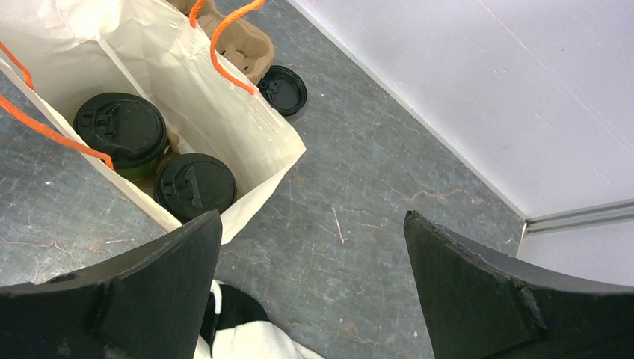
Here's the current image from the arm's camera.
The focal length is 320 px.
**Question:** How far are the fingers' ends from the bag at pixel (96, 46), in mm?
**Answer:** 277 millimetres.

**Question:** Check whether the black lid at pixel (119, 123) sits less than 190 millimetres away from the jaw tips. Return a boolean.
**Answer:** False

